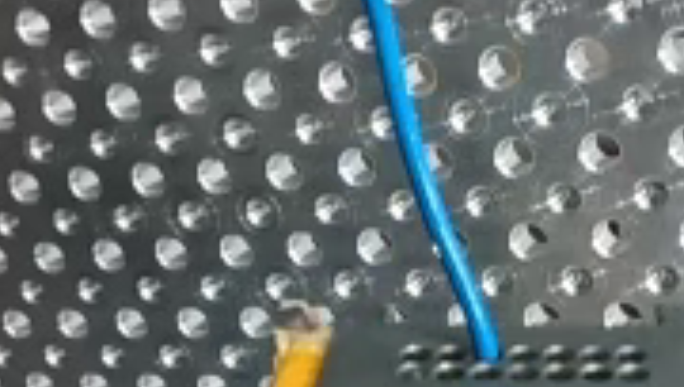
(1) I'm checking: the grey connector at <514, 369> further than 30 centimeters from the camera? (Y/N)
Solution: N.
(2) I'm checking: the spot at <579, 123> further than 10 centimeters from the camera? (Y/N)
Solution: Y.
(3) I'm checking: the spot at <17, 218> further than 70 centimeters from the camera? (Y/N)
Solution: N.
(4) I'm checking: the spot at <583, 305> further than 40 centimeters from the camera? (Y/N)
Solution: N.
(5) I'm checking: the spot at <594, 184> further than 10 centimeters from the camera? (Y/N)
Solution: Y.
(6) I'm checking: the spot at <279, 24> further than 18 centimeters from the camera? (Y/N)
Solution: Y.
